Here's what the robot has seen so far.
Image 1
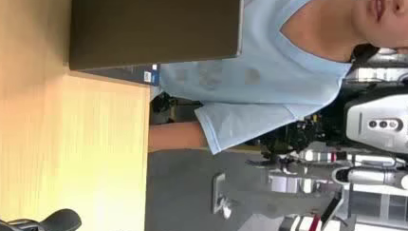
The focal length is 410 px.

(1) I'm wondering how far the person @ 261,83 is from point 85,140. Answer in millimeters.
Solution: 508 mm
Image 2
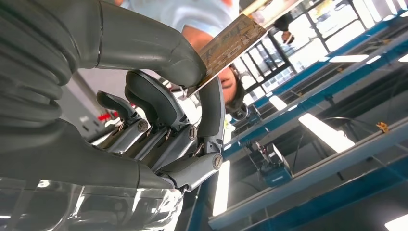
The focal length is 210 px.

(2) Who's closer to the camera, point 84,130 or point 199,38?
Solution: point 199,38
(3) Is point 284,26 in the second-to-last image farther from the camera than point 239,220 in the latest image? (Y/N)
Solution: N
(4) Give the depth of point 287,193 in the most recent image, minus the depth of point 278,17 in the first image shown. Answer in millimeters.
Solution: 1274 mm
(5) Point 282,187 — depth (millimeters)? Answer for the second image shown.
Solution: 2176 mm
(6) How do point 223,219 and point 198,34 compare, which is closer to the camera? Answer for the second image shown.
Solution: point 198,34
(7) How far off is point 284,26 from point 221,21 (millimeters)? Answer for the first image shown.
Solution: 596 mm
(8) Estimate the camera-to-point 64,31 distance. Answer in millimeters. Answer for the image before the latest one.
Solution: 487 mm
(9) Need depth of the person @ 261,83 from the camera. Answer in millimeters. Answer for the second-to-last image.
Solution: 946 mm
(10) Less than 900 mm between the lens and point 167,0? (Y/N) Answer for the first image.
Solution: Y
